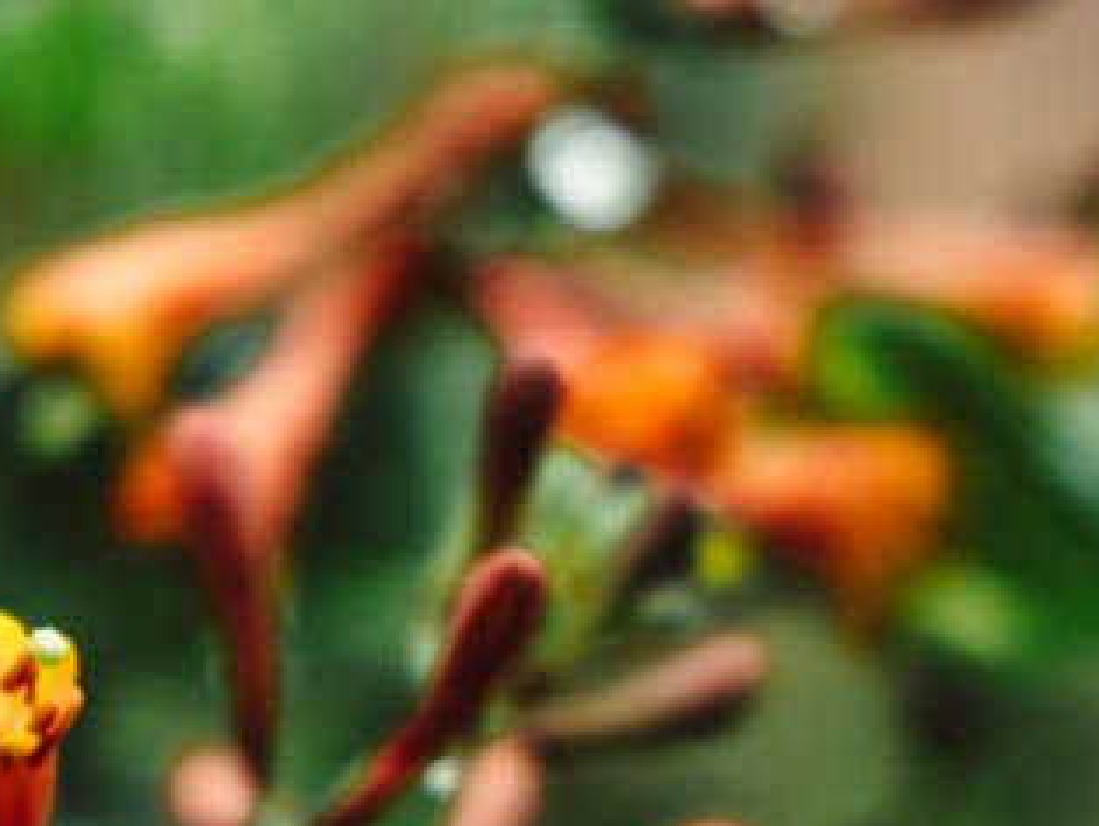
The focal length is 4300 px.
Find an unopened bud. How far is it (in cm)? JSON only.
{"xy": [449, 684], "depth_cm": 25.8}
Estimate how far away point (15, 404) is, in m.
0.34
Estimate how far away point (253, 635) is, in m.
0.27
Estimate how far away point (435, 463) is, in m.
0.33
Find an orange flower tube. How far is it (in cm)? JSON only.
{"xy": [260, 239], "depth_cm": 32.5}
